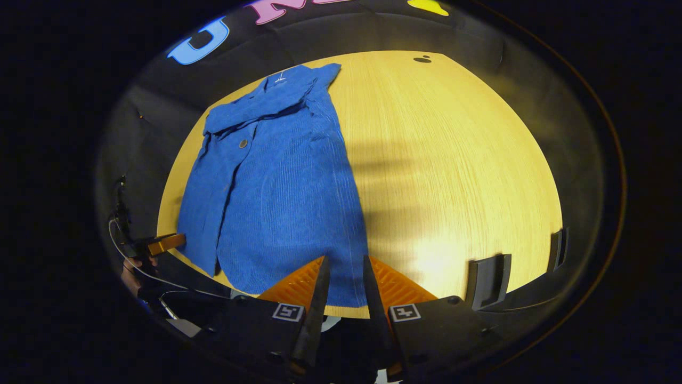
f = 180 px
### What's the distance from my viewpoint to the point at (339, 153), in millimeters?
211mm

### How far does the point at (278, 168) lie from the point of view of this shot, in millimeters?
235mm

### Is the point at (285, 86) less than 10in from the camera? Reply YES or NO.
NO

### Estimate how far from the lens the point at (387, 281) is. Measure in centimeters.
10.3cm

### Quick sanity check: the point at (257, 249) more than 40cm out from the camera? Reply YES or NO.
NO

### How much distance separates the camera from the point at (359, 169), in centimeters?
21.2cm

